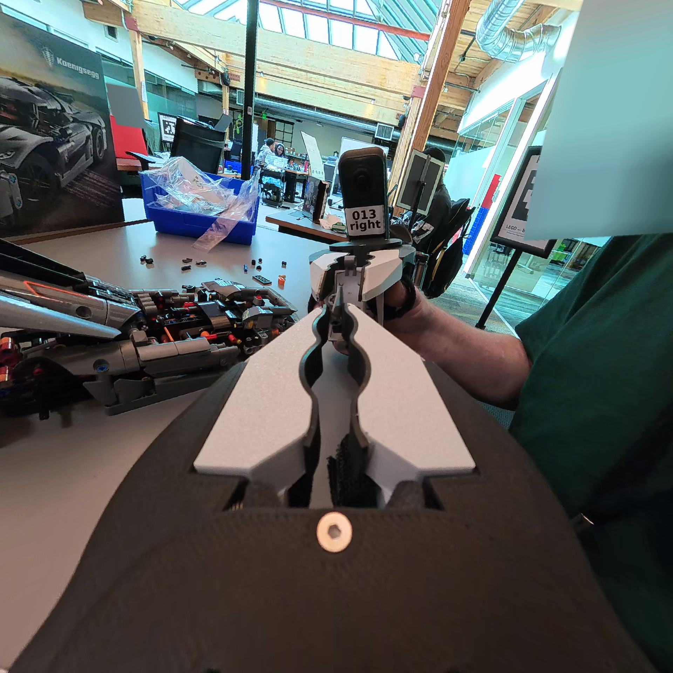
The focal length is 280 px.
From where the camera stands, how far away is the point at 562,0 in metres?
2.828

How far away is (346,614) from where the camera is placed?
4.1cm

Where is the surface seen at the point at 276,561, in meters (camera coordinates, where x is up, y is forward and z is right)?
(-0.036, 0.046, -0.010)

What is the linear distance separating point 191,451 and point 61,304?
0.603ft

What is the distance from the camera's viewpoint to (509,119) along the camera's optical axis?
4131 millimetres

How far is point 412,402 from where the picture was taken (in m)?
0.080

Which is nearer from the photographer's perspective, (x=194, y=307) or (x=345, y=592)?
(x=345, y=592)

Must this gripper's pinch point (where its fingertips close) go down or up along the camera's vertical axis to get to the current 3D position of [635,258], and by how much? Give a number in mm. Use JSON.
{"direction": "up", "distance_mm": 52}

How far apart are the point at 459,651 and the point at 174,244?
24.80 inches

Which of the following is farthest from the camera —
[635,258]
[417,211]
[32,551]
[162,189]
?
[417,211]

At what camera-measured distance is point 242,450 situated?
0.067m

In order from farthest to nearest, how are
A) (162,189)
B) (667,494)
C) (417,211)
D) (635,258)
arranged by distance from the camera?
(417,211) → (162,189) → (635,258) → (667,494)

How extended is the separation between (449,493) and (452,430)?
0.017 m

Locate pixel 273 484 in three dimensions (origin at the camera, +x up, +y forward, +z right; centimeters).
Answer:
(-3.6, 6.8, -1.5)

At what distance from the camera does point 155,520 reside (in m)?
0.054

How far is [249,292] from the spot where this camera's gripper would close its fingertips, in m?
0.198

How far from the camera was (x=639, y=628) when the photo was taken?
0.531 ft

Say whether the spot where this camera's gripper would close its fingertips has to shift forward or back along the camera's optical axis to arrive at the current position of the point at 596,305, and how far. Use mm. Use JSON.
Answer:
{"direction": "forward", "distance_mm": 111}

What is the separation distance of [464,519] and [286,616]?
1.38 inches

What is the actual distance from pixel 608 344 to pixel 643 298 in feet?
0.137

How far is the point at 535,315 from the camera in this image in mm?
381

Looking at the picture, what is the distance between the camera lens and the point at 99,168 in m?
0.509

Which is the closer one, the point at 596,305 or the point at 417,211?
the point at 596,305

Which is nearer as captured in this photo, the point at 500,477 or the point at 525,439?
the point at 500,477

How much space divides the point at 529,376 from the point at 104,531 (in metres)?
0.356

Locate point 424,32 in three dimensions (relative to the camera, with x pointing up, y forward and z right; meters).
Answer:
(4.941, 4.583, 1.425)

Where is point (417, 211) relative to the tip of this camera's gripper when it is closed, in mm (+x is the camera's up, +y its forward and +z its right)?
(769, 1626, 509)
